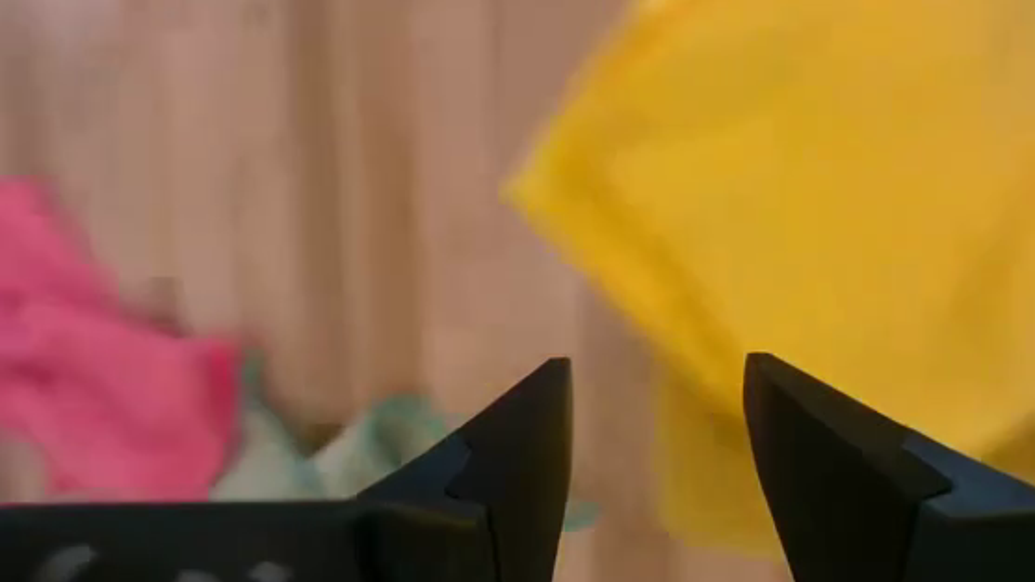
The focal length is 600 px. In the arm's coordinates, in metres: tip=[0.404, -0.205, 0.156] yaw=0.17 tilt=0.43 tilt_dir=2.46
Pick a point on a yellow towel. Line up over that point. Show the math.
Yellow towel: pixel (851, 177)
Going straight down, the gripper lands at: (716, 324)
Offset right in the image ≈ 0.043 m
Offset up in the image ≈ 0.048 m
Image right, in the arm's axes = (cos(yaw), sin(yaw)) = (cos(0.17), sin(0.17)) = (0.986, 0.169)
Image up, in the arm's axes = (-sin(yaw), cos(yaw)) = (-0.169, 0.986)
Move = offset right * image right + offset up * image up = 0.043 * (0.986, 0.169) + 0.048 * (-0.169, 0.986) = (0.034, 0.055) m
Target = tip + move = (0.404, -0.205) + (0.034, 0.055) = (0.438, -0.150) m
Distance to move = sqrt(0.034^2 + 0.055^2) = 0.065 m
Lined up before the move (within 0.02 m)? 0.065 >= 0.02, so no
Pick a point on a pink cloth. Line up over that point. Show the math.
Pink cloth: pixel (117, 391)
Going straight down, the gripper lands at: (716, 324)
Offset right in the image ≈ -0.376 m
Offset up in the image ≈ -0.058 m
Image right, in the arm's axes = (cos(yaw), sin(yaw)) = (cos(0.17), sin(0.17)) = (0.986, 0.169)
Image up, in the arm's axes = (-sin(yaw), cos(yaw)) = (-0.169, 0.986)
Move = offset right * image right + offset up * image up = -0.376 * (0.986, 0.169) + (-0.058) * (-0.169, 0.986) = (-0.361, -0.121) m
Target = tip + move = (0.404, -0.205) + (-0.361, -0.121) = (0.043, -0.326) m
Distance to move = sqrt((-0.361)^2 + (-0.121)^2) = 0.381 m
Lined up before the move (within 0.02 m)? 0.381 >= 0.02, so no
